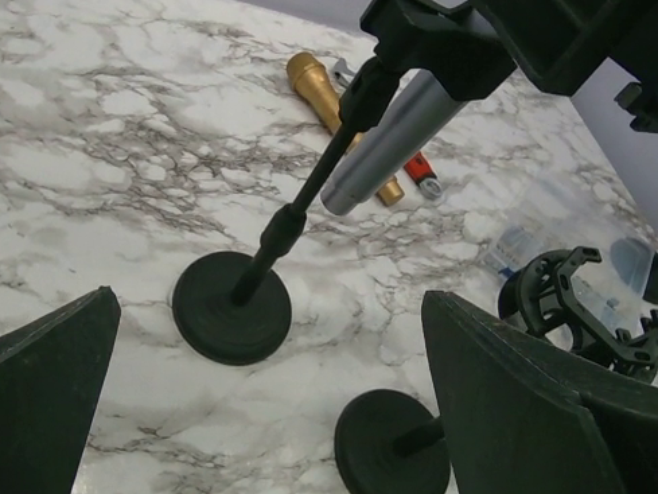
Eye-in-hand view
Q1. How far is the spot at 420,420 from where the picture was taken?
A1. Approx. 49 centimeters.

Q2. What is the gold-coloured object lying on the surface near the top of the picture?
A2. It looks like a gold handheld microphone.

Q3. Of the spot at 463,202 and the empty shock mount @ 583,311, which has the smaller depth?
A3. The empty shock mount @ 583,311.

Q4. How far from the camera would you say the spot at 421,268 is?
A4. Approx. 62 centimeters.

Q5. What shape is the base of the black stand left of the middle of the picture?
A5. Round, like a flat disc

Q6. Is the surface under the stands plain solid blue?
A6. No, it is a white and grey marble pattern with darker veins.

